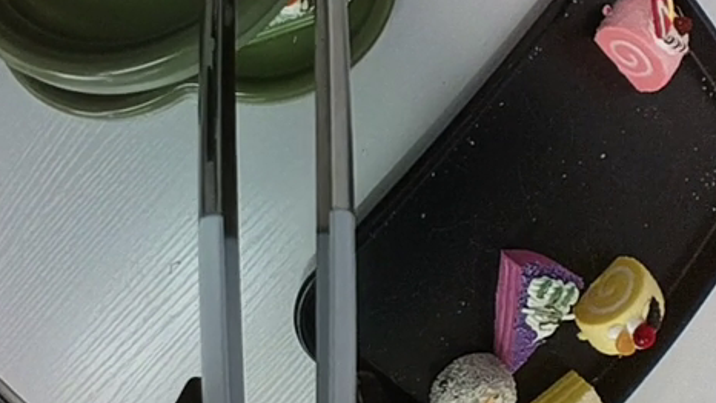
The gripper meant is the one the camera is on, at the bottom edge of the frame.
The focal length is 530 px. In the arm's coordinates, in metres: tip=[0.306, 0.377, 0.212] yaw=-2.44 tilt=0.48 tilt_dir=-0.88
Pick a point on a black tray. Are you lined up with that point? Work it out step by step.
Black tray: pixel (584, 169)
Where the gripper would land: (280, 227)
Error right in the image ≈ 0.198 m
Error up in the image ≈ 0.029 m
Image right, in the arm's axes = (cos(yaw), sin(yaw)) = (cos(-2.44), sin(-2.44)) = (-0.764, -0.645)
Image up, in the arm's axes = (-sin(yaw), cos(yaw)) = (0.645, -0.764)
Move = error right * image right + error up * image up = 0.198 * (-0.764, -0.645) + 0.029 * (0.645, -0.764) = (-0.133, -0.150) m
Target = tip + move = (0.306, 0.377) + (-0.133, -0.150) = (0.173, 0.227) m
Distance to move = sqrt((-0.133)^2 + (-0.150)^2) = 0.200 m
Lined up (within 0.02 m)? 0.200 >= 0.02, so no
